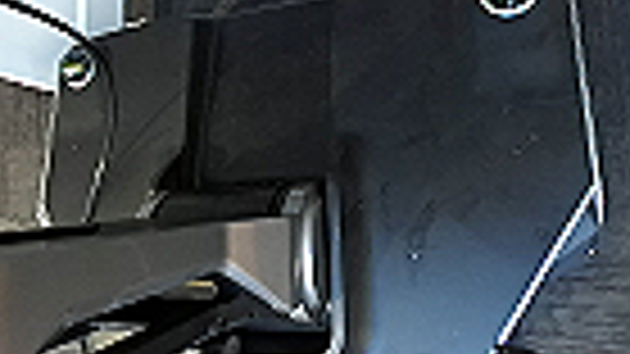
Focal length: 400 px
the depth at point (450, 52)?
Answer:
~405 mm
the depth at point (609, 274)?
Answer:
~587 mm
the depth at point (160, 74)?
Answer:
~508 mm
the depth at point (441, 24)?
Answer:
~411 mm
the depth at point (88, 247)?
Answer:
~156 mm
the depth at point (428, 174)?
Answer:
~393 mm
